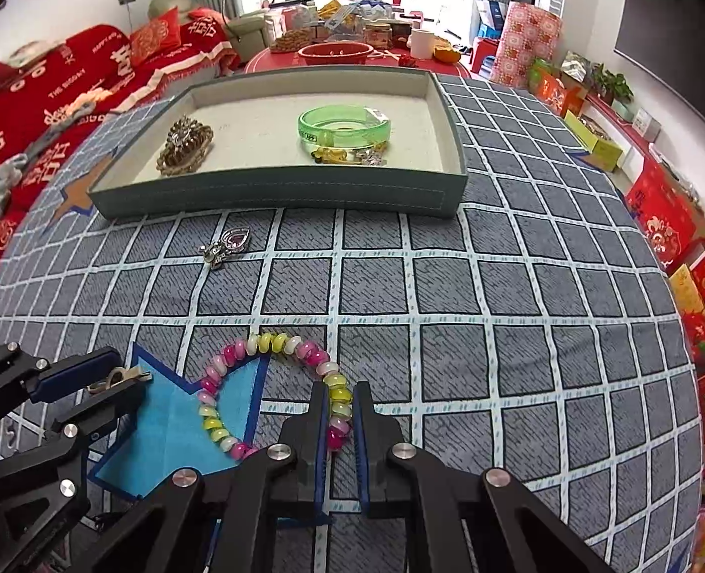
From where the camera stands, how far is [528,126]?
0.282 m

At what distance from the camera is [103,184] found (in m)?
0.197

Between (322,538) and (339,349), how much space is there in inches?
3.48

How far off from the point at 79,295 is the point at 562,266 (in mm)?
345

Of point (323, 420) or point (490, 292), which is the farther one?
point (490, 292)

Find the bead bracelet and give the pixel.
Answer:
(265, 394)

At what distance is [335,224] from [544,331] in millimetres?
138

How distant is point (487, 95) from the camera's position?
12.72 inches

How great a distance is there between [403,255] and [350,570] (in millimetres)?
162

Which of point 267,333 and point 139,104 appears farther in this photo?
point 139,104

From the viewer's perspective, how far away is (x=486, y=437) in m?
0.118

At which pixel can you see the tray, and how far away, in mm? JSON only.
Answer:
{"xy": [276, 193], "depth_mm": 186}

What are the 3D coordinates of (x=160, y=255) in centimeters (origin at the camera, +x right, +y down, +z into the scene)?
(-12.8, -2.3, 17.9)

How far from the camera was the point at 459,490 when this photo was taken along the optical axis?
0.059m

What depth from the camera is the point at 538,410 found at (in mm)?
123

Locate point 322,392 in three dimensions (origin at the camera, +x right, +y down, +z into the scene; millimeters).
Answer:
(-10, 37, 104)

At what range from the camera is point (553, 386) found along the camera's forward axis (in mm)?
129

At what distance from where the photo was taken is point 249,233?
18.3 centimetres

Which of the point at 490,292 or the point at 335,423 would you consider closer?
the point at 335,423
